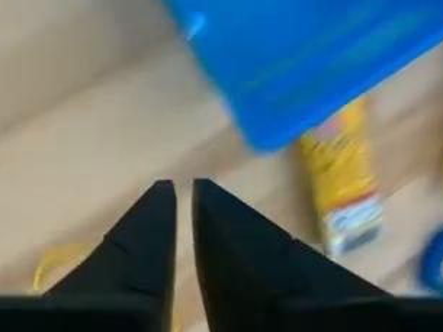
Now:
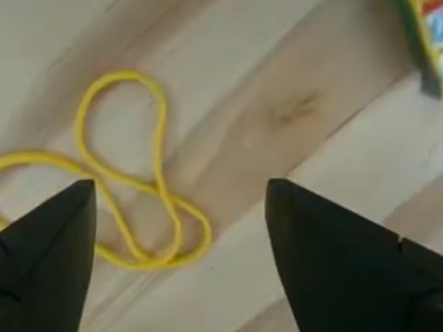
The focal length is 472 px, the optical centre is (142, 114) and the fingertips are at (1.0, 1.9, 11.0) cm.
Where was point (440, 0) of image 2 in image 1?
[332, 209]
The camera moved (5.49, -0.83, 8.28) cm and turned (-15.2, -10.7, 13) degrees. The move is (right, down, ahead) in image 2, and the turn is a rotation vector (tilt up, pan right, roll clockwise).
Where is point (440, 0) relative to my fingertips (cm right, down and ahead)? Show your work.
Match in image 1: (332, 209)
Lens distortion: small, but the parallax is too slight for a reliable depth
Depth ≈ 12.2 cm
Right of the camera = (x − centre x) × depth ÷ focal length = (440 − 142) × 12.2 ÷ 472 = 7.7 cm
Down from the camera = (y − centre y) × depth ÷ focal length = (0 − 114) × 12.2 ÷ 472 = -2.9 cm
From the fingertips = (right, down, depth) − fingertips = (7.7, -2.9, 12.2) − (1.0, 1.9, 11.0) = (6.7, -4.8, 1.2) cm
Between the fingers? no
